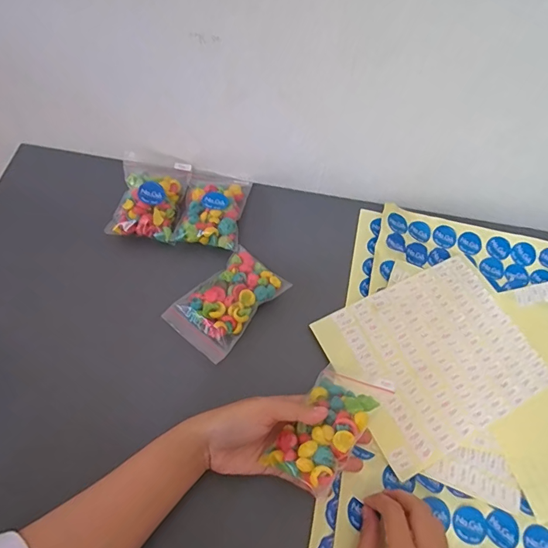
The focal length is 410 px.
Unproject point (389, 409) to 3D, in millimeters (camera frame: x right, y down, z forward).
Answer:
(109, 128, 385)

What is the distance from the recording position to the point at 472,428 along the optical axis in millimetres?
383

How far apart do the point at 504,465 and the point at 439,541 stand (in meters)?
0.114

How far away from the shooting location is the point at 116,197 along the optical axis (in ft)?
1.533

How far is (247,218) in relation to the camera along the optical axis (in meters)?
0.472

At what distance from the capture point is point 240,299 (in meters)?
0.411

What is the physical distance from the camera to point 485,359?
1.368ft

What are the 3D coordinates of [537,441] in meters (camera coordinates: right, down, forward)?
(0.249, 0.158, 0.384)

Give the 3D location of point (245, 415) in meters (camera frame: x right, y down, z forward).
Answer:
(-0.023, 0.111, 0.317)

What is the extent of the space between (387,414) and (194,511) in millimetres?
191

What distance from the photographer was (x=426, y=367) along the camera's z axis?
0.407 meters

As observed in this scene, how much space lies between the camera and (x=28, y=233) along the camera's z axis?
1.431 feet

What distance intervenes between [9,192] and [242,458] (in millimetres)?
400

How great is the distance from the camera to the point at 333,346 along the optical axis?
1.340 feet

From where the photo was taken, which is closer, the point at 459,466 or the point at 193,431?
the point at 193,431

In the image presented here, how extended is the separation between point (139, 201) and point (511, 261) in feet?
1.446

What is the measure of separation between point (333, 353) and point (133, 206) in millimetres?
269

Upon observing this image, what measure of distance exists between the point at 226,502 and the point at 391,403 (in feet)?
0.568

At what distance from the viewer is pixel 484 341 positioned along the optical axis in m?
0.426

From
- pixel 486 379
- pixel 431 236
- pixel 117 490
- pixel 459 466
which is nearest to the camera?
pixel 117 490

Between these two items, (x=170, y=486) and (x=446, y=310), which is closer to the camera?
(x=170, y=486)

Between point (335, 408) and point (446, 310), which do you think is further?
point (446, 310)

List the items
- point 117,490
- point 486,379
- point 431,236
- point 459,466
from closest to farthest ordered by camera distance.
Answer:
point 117,490
point 459,466
point 486,379
point 431,236
